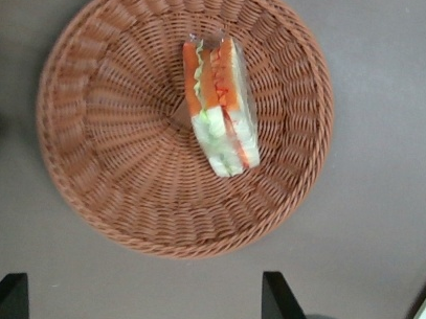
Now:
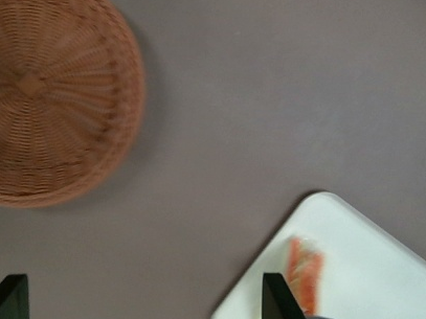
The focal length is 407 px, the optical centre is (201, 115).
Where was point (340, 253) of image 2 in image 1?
out of view
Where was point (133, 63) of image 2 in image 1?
[315, 68]
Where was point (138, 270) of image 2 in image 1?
[325, 294]
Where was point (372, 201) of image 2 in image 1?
out of view
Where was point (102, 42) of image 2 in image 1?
[260, 47]
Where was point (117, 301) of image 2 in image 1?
out of view
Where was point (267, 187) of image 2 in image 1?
out of view
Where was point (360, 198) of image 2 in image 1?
out of view
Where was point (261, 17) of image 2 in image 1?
out of view
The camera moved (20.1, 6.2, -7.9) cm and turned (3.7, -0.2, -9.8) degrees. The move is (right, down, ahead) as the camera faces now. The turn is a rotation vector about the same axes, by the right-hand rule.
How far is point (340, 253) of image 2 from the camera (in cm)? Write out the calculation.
Match in image 1: out of view, so can't triangulate
Depth by eye ≈ 58.1 cm
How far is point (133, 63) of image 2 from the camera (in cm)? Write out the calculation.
Match in image 1: (315, 68)
Lens distortion: small
Without the rotation = (315, 68) rotated by (-3.7, 0.2, 9.8) degrees = (320, 114)
Shift in x = 320 − 133 = 187 px
Pixels from centre = 320 − 201 = 119 px
Depth = (focal length × move right − pixels from centre × move ahead) / shift = (407 × 20.1 − 119 × (-7.9)) / 187 = (8180.7 − (-940.1)) / 187 = 9120.8 / 187 = 48.8 cm
